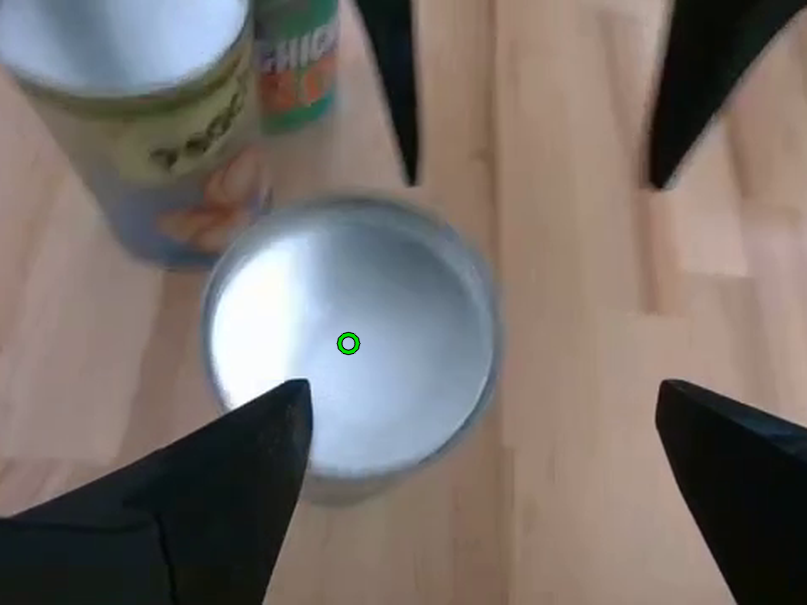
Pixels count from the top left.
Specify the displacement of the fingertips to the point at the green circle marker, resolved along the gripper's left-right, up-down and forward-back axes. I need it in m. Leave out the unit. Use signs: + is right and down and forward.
-0.032, -0.003, 0.020
